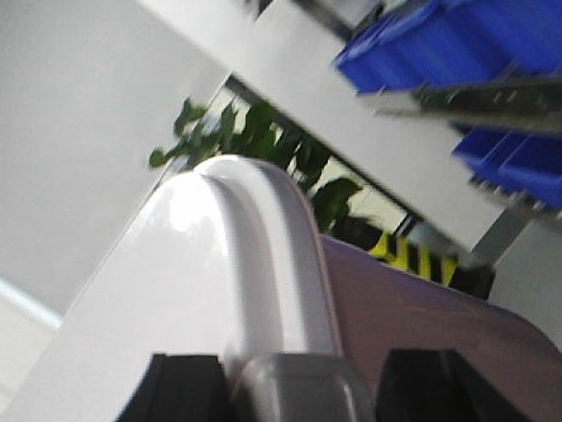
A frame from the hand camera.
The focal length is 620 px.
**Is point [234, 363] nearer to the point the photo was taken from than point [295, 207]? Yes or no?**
Yes.

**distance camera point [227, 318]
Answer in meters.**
0.161 meters.

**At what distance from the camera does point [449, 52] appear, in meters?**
1.098 meters.

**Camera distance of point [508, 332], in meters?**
0.340 meters.

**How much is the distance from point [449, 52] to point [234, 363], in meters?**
1.049 meters.

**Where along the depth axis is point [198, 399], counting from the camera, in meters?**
0.100 meters.

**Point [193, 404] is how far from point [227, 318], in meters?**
0.062 meters.

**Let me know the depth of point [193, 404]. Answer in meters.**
0.099 meters.

